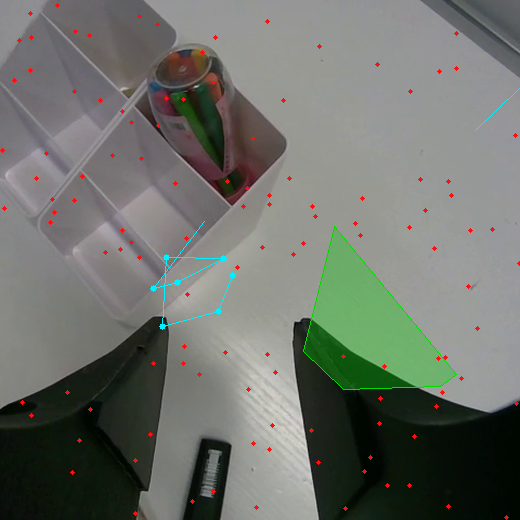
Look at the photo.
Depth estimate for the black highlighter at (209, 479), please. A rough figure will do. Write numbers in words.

Thirty-one centimetres

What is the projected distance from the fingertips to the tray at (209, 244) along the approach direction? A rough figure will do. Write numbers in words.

Twelve centimetres

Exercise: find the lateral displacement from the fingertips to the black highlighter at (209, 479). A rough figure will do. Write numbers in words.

Two centimetres left

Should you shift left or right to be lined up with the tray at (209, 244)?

Left

